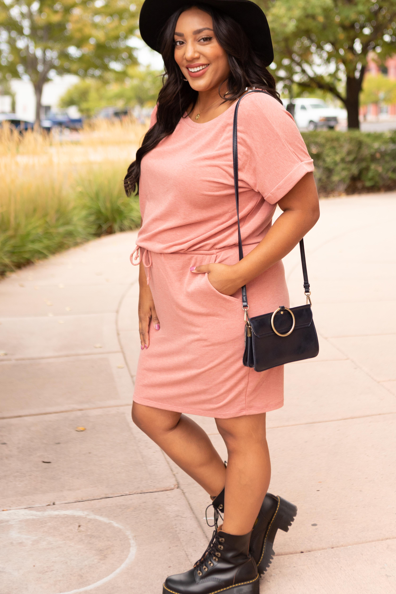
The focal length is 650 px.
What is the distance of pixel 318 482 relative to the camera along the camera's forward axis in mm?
2972

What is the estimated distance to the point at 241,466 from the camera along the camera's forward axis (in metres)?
2.11

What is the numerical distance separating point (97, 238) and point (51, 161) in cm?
130

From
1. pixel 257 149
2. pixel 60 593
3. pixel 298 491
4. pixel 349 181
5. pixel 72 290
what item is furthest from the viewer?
pixel 349 181

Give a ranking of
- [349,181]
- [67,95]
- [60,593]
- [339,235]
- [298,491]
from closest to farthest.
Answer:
[60,593] → [298,491] → [339,235] → [349,181] → [67,95]

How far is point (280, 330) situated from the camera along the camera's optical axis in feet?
6.62

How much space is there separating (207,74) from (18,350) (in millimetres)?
3204

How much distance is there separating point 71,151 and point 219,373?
30.2ft

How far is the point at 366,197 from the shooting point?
12859mm

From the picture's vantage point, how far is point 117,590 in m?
2.26

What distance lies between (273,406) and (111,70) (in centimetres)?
2833

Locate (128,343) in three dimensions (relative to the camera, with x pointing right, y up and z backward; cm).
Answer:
(-53, -35, -492)

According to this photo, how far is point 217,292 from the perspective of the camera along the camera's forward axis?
201cm

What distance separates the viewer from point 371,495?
2.84 meters

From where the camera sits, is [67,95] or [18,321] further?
[67,95]

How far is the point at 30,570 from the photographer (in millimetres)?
2378

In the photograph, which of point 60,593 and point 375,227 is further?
point 375,227

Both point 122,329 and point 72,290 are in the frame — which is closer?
point 122,329

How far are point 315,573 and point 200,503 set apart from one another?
2.11 feet

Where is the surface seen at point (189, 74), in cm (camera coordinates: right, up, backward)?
(-3, 71, -207)

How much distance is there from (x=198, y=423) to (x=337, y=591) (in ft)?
5.10

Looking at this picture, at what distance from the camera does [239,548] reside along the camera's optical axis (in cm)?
217

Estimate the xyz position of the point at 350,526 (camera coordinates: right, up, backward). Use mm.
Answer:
(616, -927, -2625)
